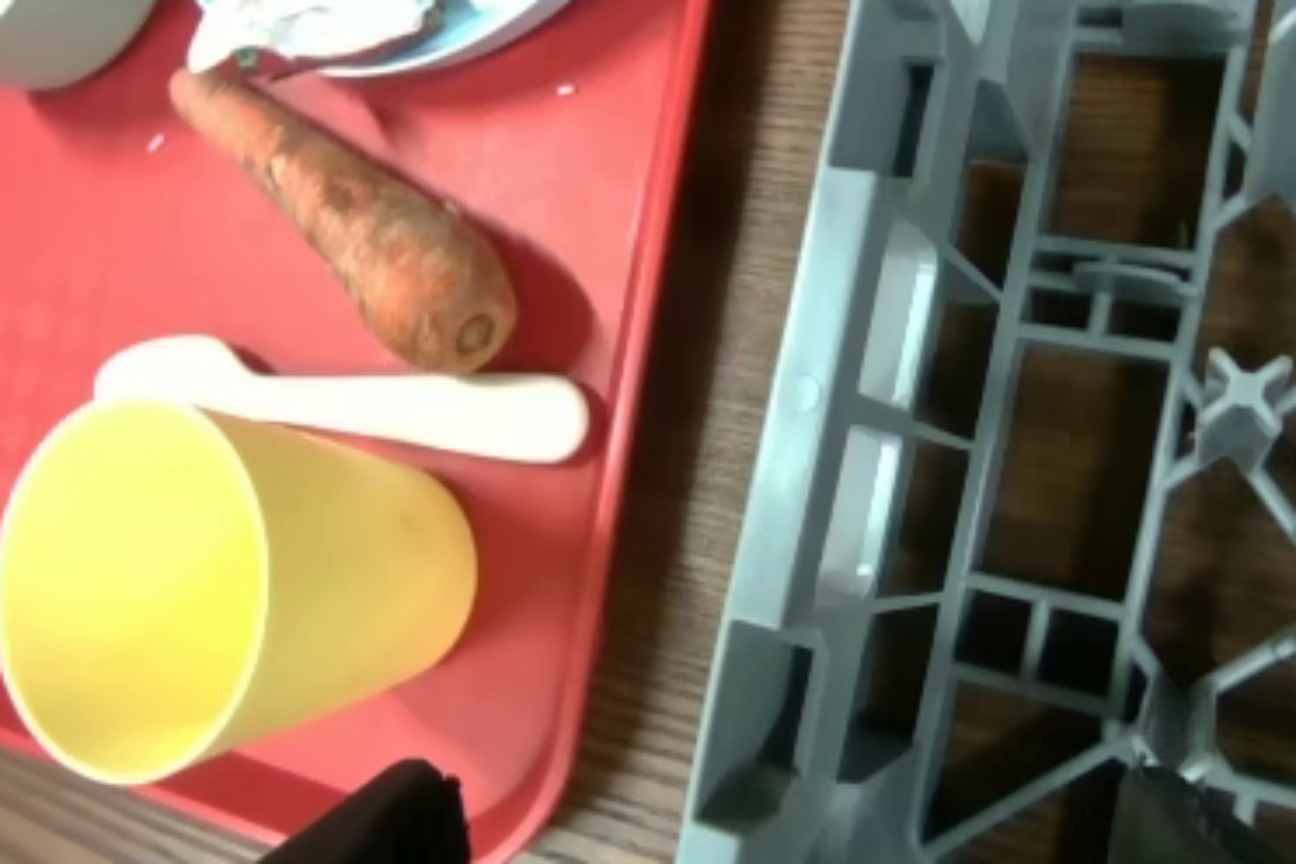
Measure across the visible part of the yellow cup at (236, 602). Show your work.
Physical size ≈ 7.1 cm
Edges: (158, 404), (284, 725)
Size in pixels = √((284 − 158)² + (725 − 404)²) = 345 px
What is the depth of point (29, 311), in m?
0.362
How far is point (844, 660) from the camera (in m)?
0.188
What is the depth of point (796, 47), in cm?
27.8
